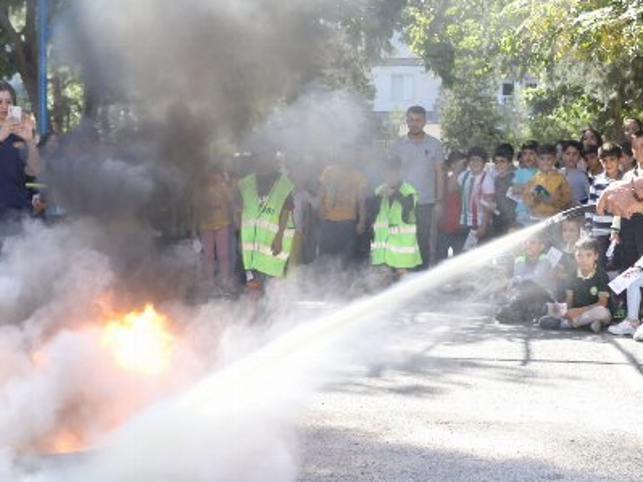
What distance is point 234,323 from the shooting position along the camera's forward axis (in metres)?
9.48

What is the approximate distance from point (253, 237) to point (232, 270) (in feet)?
1.20

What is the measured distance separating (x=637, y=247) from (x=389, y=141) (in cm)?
322

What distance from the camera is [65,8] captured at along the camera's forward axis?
10154 mm

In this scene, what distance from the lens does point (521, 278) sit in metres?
11.8

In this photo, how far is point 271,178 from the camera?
11.1 metres

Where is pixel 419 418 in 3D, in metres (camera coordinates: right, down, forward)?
(0.53, 0.96, 6.89)

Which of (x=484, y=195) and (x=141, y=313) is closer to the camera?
(x=141, y=313)

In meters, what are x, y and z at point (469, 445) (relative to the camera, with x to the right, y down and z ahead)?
(0.71, 0.99, 6.14)

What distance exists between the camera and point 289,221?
11.6 meters

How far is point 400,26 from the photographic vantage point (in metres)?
16.5

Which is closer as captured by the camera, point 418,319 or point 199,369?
point 199,369

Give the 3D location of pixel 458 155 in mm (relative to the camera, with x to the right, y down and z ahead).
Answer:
(1536, -959, 14313)

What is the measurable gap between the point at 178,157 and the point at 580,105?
1772 cm

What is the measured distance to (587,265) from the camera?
1127 centimetres

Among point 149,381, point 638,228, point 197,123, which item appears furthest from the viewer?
point 638,228

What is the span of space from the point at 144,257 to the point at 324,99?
3655 mm

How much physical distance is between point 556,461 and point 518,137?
43.2 meters

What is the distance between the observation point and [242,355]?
7318 mm

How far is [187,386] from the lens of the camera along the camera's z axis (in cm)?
616

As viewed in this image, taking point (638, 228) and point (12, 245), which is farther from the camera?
point (638, 228)

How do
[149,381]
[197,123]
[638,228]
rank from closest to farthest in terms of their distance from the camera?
[149,381] → [197,123] → [638,228]

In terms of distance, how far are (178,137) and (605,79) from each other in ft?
41.2
